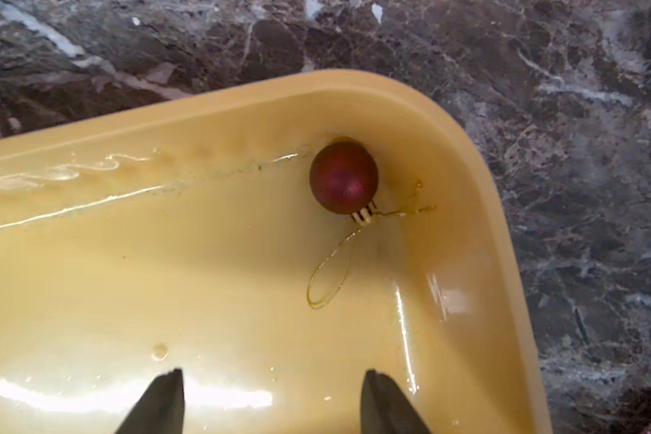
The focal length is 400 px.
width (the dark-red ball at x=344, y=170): 2.7 centimeters.
